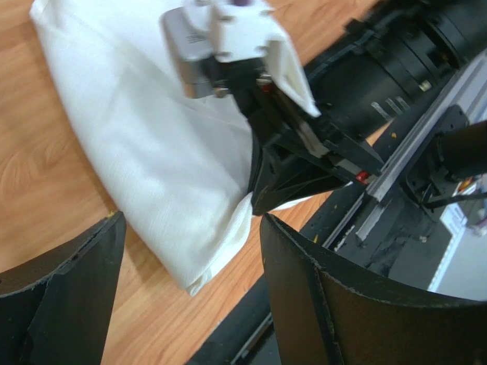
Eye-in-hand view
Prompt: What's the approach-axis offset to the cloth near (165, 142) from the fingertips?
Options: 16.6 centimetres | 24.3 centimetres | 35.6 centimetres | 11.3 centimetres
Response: 11.3 centimetres

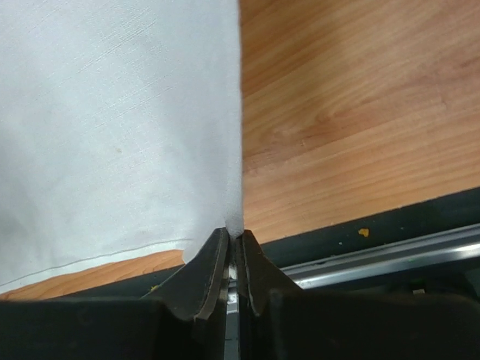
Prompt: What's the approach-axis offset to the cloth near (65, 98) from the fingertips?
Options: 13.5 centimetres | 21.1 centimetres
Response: 13.5 centimetres

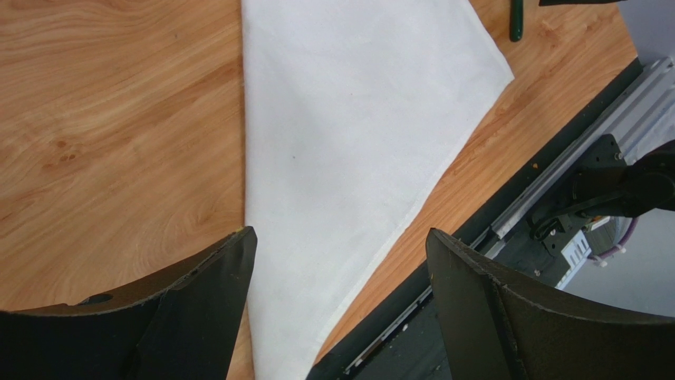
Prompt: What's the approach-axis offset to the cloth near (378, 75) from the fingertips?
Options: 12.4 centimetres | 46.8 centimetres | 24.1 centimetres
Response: 24.1 centimetres

